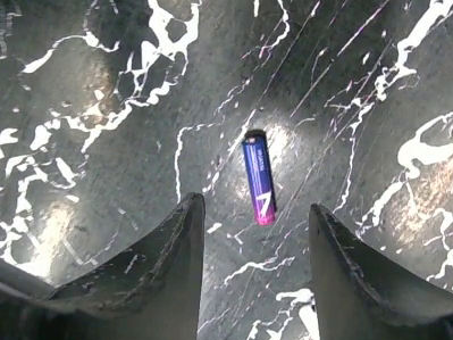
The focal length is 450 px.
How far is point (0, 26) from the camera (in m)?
0.204
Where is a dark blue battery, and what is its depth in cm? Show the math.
Position in the image: (257, 159)
Edge pixels: (252, 131), (268, 225)
Size in the image = sqrt((268 - 252)**2 + (225 - 131)**2) = 95 px
Physical size ~ 4.8 cm
Distance = focal length * physical size / size in the image = 450 * 4.8 / 95 = 22.7 cm
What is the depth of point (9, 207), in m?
0.245
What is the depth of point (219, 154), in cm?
21.7
